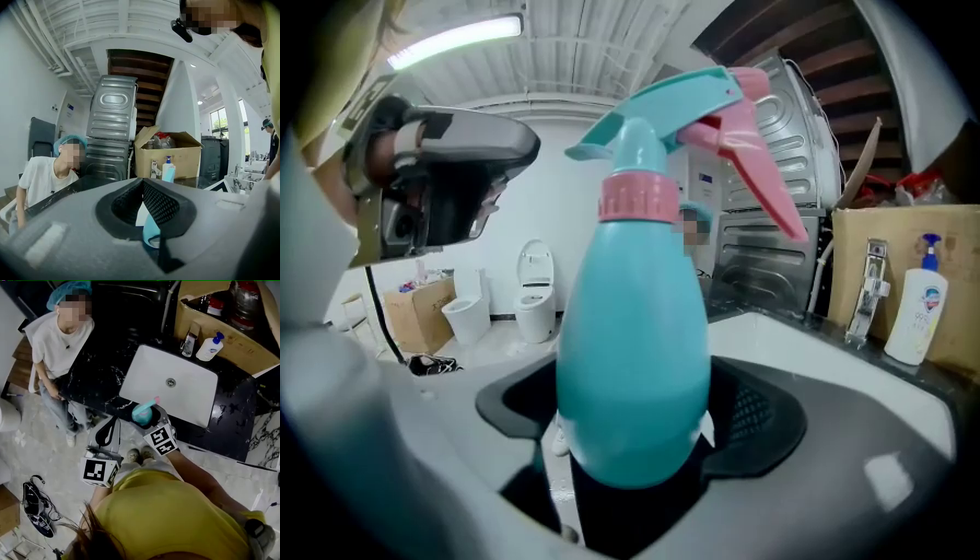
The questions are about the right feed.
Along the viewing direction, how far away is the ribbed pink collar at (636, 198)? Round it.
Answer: 6 centimetres
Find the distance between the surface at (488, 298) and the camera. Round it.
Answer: 151 centimetres
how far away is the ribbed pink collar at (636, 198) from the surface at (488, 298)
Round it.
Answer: 220 centimetres
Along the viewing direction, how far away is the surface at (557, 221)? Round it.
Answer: 182 centimetres
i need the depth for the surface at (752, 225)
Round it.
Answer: 63 centimetres
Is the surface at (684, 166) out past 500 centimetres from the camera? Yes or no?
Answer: No
